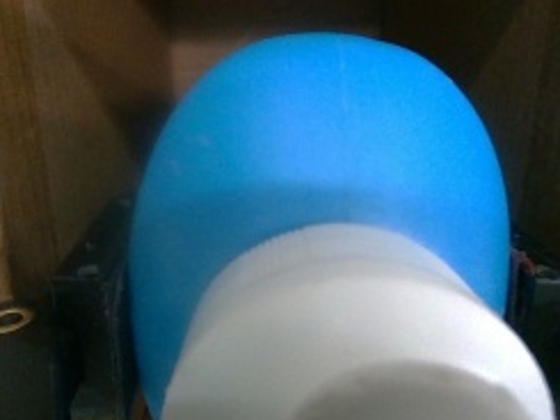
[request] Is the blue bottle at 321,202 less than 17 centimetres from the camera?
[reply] Yes.
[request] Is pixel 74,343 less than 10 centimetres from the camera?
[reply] Yes.
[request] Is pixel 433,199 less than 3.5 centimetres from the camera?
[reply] No.
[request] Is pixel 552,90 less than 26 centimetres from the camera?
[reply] Yes.
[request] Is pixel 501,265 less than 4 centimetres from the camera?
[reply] No.
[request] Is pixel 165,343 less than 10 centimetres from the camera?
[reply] Yes.
